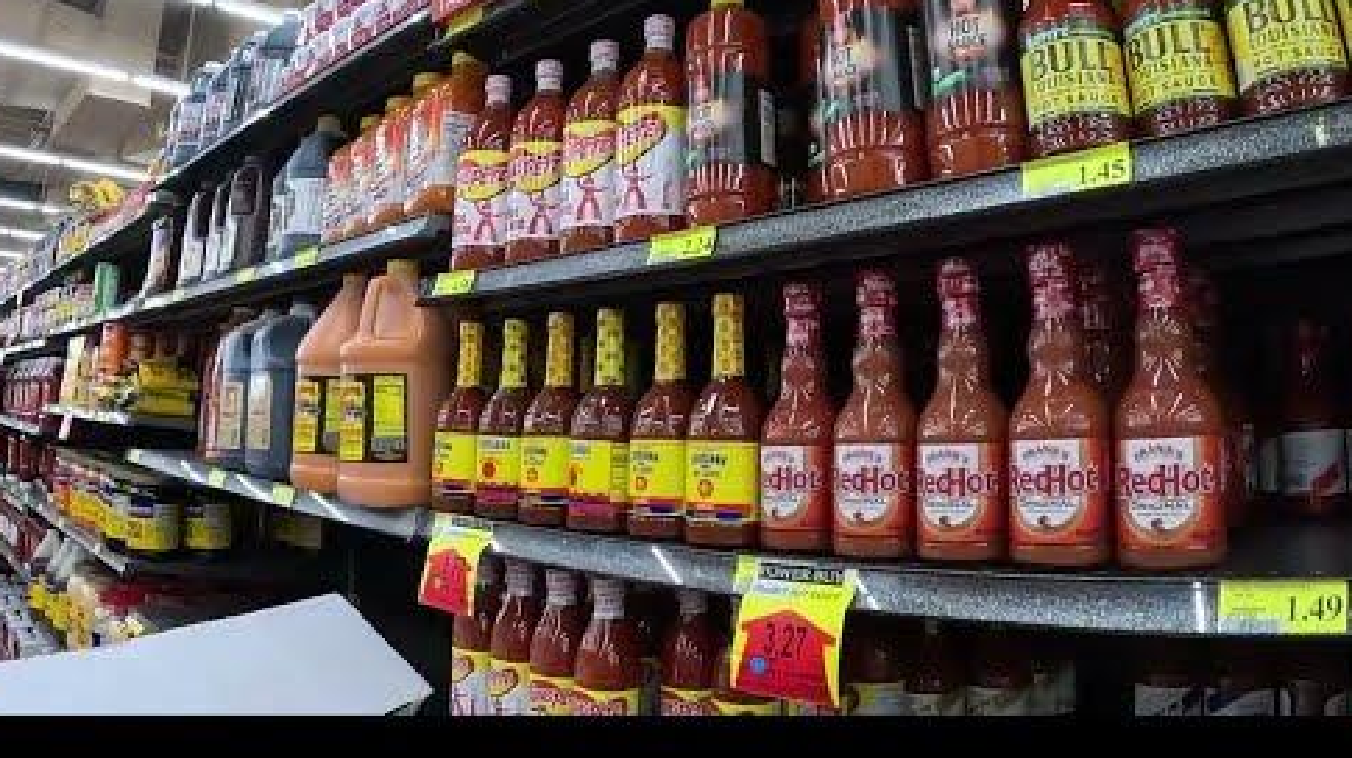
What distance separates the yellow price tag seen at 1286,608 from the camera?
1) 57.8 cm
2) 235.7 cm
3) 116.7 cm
1)
